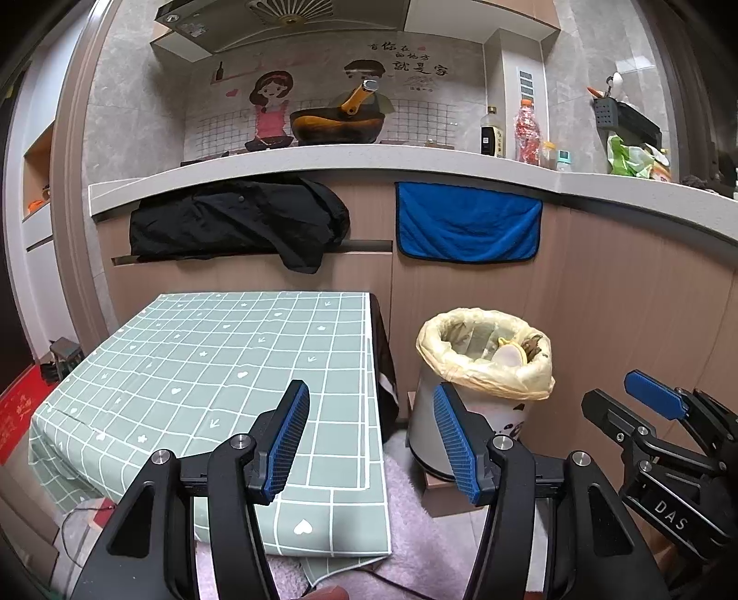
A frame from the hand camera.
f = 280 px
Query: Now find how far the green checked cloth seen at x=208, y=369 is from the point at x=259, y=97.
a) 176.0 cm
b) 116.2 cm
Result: b)
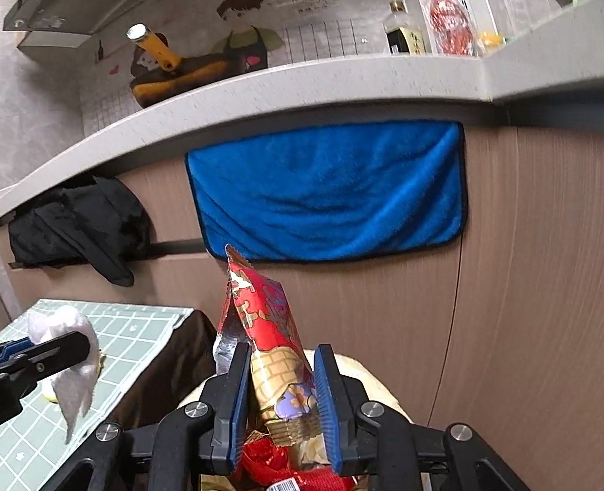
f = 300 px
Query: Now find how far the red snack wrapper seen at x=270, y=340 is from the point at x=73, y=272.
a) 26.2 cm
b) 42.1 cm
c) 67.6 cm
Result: c)
